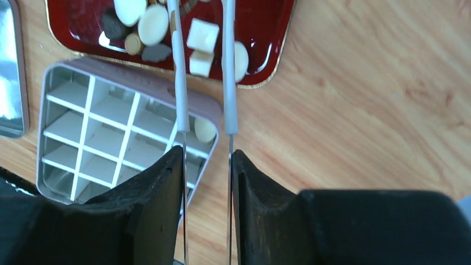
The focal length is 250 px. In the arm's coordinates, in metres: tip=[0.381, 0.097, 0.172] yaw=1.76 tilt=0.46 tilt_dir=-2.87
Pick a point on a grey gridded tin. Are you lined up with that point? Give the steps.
Grey gridded tin: at (117, 76)
Spot straight below the gripper: (219, 81)
Offset right in the picture ≈ -0.101 m
Offset up in the picture ≈ 0.015 m
Picture right, in the arm's axes = (cos(yaw), sin(yaw)) = (cos(1.76), sin(1.76)) = (-0.188, 0.982)
Picture up, in the arm's axes = (-sin(yaw), cos(yaw)) = (-0.982, -0.188)
Move = offset right · picture right + offset up · picture up = -0.101 · (-0.188, 0.982) + 0.015 · (-0.982, -0.188) = (0.004, -0.102) m
Goal = tip + move = (0.381, 0.097) + (0.004, -0.102) = (0.385, -0.005) m
Length of the move = √(0.004² + (-0.102)²) = 0.102 m
Lined up (within 0.02 m)? 0.102 ≥ 0.02, so no
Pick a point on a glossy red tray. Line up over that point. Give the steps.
Glossy red tray: at (265, 16)
Spot straight below the gripper: (219, 81)
Offset right in the picture ≈ 0.047 m
Offset up in the picture ≈ 0.068 m
Picture right, in the arm's axes = (cos(yaw), sin(yaw)) = (cos(1.76), sin(1.76)) = (-0.188, 0.982)
Picture up, in the arm's axes = (-sin(yaw), cos(yaw)) = (-0.982, -0.188)
Move = offset right · picture right + offset up · picture up = 0.047 · (-0.188, 0.982) + 0.068 · (-0.982, -0.188) = (-0.076, 0.033) m
Goal = tip + move = (0.381, 0.097) + (-0.076, 0.033) = (0.305, 0.130) m
Length of the move = √((-0.076)² + 0.033²) = 0.083 m
Already lined up (within 0.02 m)? 0.083 ≥ 0.02, so no
